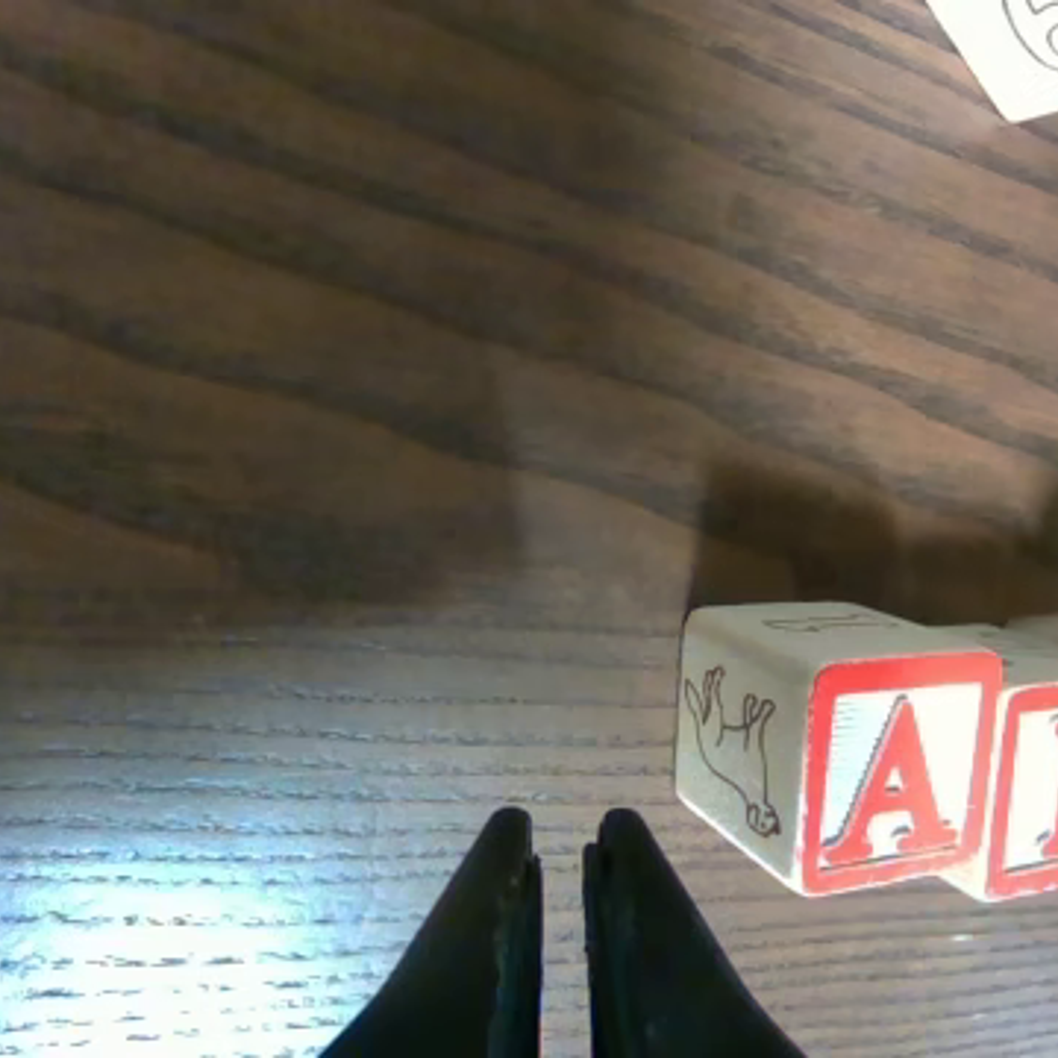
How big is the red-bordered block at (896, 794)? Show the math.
Physical size ~ 2.8 cm
Opposite edges: (890, 880), (907, 657)
Size in the image = sqrt((907 - 890)**2 + (880 - 657)**2) = 224 px
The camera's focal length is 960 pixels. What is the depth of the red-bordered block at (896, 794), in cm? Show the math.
Depth = focal length * physical size / size in the image = 960 * 2.8 / 224 = 12.0 cm
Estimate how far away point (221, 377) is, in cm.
10.8
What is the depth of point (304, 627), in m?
0.115
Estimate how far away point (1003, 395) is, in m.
0.153
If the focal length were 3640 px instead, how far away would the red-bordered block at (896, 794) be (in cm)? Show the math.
Depth = focal length * physical size / size in the image = 3640 * 2.8 / 224 = 45.5 cm
